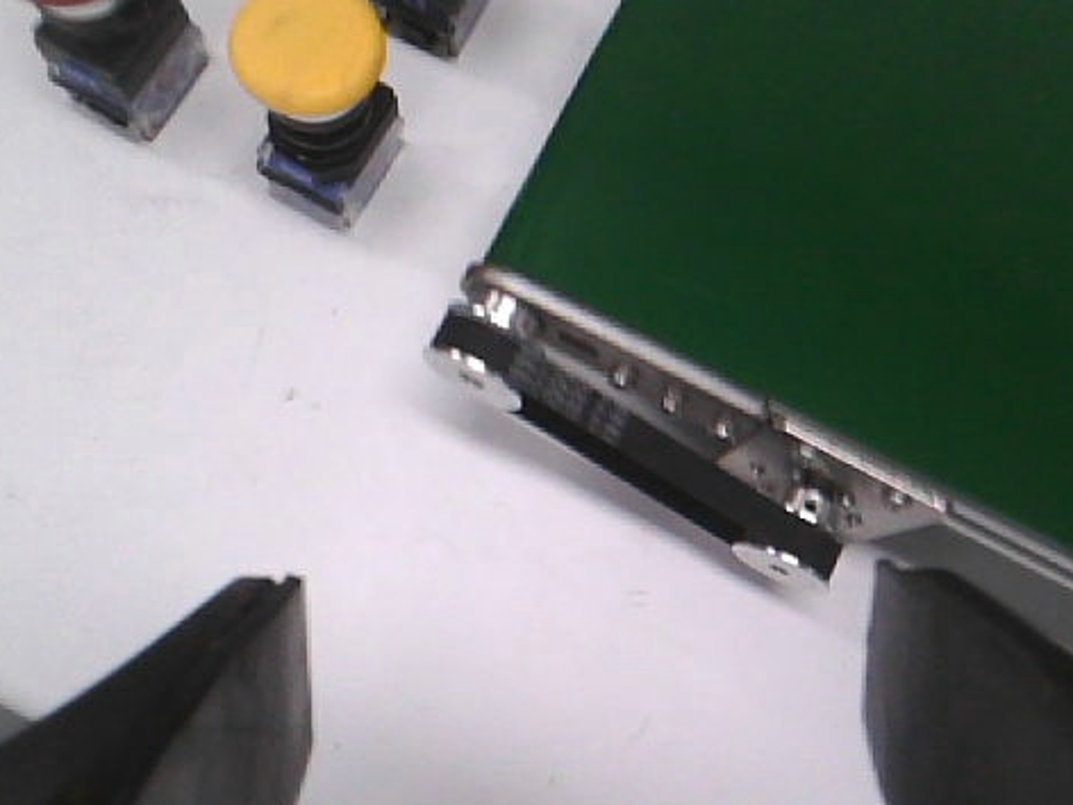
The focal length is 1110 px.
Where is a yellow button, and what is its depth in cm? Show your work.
Location: (308, 39)
Endpoints: (230, 46), (385, 46)
Span in pixels = 385 − 230 = 155 px
Physical span ≈ 3.7 cm
Distance = focal length × physical span ÷ span in pixels = 1110 × 3.7 ÷ 155 = 26.5 cm
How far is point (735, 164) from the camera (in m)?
0.288
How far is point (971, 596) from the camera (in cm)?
10.4
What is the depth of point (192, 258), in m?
0.336
